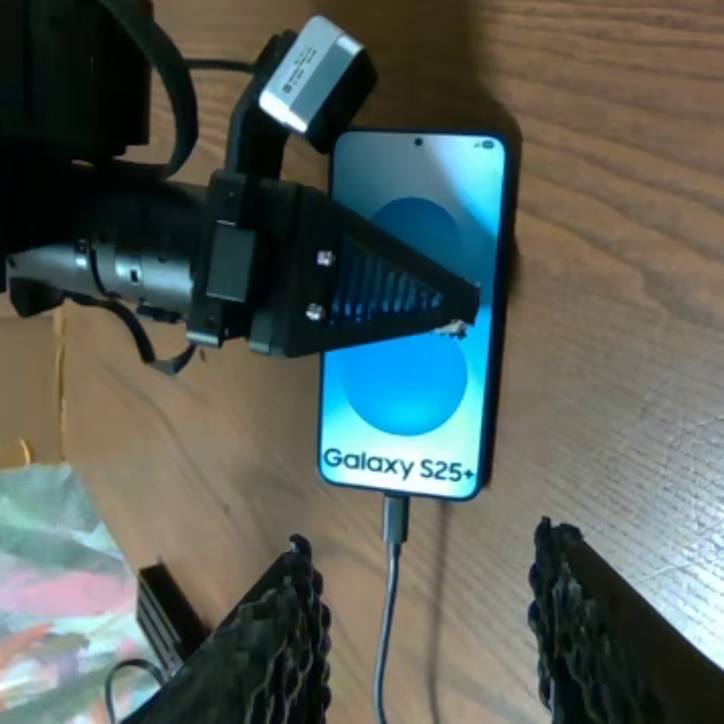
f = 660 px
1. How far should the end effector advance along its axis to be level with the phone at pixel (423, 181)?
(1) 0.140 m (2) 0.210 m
(2)
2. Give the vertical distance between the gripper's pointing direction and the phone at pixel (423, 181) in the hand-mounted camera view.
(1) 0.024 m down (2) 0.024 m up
(2)
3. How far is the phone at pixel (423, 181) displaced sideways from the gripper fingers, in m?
0.006 m right.
